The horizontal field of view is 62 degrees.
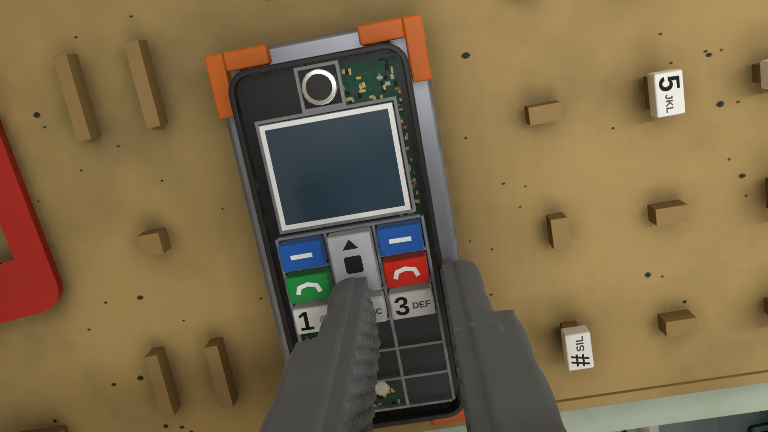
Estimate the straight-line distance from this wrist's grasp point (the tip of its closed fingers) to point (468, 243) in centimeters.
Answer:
3.9

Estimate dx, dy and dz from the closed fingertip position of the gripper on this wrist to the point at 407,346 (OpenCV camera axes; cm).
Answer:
(0.0, 1.5, 0.8)

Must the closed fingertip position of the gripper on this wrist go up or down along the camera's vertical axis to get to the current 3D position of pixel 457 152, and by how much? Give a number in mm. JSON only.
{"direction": "up", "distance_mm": 51}

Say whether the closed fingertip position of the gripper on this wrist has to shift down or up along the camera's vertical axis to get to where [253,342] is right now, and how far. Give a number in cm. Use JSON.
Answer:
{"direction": "down", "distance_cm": 2.0}

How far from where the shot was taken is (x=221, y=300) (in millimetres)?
241

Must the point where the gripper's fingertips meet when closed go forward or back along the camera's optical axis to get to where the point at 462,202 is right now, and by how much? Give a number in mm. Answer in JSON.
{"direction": "forward", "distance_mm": 22}

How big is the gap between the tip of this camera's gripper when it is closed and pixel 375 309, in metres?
0.011

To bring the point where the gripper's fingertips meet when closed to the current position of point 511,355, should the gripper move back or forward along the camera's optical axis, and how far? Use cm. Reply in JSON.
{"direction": "back", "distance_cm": 7.2}

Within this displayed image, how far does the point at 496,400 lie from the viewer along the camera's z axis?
0.384 ft

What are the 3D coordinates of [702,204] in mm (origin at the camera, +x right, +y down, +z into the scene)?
(112, -4, 225)

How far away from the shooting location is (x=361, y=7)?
214 millimetres

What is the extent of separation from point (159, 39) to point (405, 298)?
122 mm

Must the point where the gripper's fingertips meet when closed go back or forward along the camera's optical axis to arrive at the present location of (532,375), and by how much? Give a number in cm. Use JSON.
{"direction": "back", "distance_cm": 8.2}

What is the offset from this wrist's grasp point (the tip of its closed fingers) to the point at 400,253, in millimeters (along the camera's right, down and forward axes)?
(-3, -16, 1)

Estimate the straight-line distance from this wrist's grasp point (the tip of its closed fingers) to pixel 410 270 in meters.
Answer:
0.012

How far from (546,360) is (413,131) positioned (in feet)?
0.346

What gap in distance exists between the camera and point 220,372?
0.786ft

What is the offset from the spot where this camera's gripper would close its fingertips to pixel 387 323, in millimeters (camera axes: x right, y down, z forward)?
(-7, 8, 9)

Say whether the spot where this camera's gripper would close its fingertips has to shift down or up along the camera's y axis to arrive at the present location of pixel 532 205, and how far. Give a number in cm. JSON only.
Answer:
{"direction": "up", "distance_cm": 3.2}

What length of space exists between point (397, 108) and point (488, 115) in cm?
4.1
